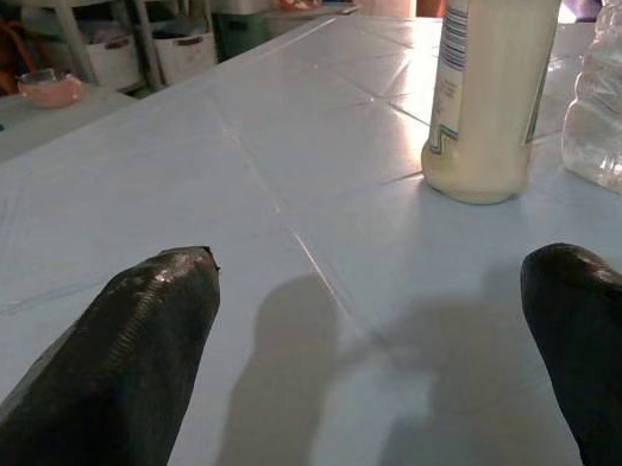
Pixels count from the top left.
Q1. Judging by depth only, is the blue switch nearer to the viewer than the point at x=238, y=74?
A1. I don't see any blue switch in this image.

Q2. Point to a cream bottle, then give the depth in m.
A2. x=491, y=79, 0.180 meters

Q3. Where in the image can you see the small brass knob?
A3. No small brass knob in view, so I can't say.

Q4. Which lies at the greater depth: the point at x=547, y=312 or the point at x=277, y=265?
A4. The point at x=277, y=265

